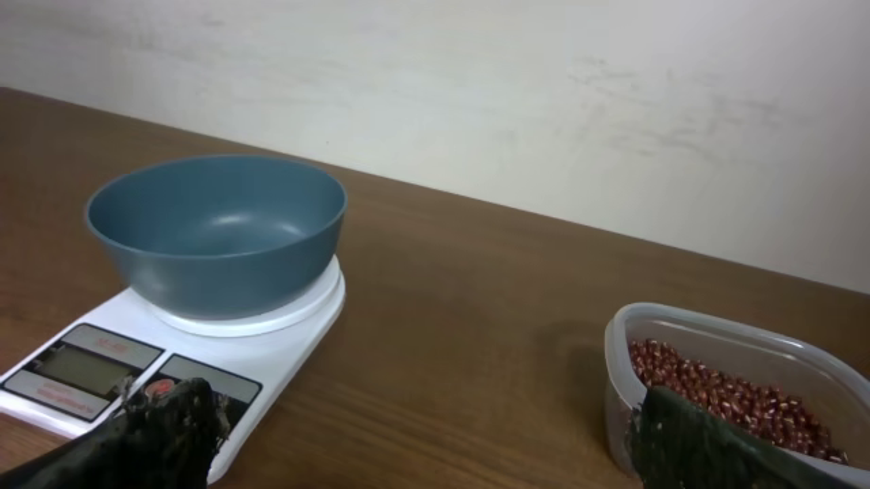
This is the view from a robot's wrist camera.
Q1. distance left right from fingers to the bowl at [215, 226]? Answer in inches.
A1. 7.4 to the left

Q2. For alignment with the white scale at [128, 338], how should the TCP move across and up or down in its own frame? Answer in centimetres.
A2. 20.4 to the left / 10.9 down

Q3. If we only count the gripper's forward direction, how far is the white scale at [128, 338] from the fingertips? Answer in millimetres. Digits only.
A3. 167

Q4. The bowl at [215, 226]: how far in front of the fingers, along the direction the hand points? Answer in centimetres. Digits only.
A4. 27.9

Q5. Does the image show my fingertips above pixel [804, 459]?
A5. yes

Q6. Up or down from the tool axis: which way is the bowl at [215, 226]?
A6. down

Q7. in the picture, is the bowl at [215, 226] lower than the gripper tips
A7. no

